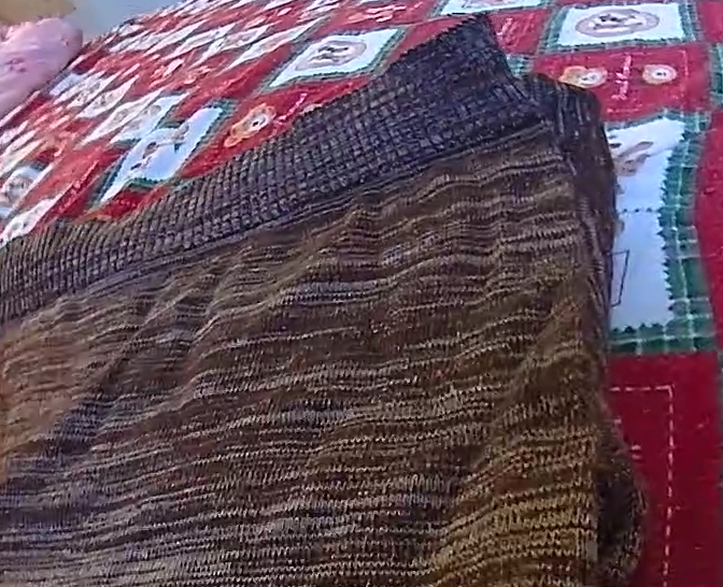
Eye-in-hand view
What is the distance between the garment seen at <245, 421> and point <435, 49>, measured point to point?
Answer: about 151mm
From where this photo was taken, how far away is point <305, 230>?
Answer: about 245mm
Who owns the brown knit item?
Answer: I can't tell from the photo who owns it.
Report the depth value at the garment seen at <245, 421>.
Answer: about 180mm
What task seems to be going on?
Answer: It looks like a knitted garment is being folded or laid out on a patterned cover.
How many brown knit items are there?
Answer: There is one brown knit item.
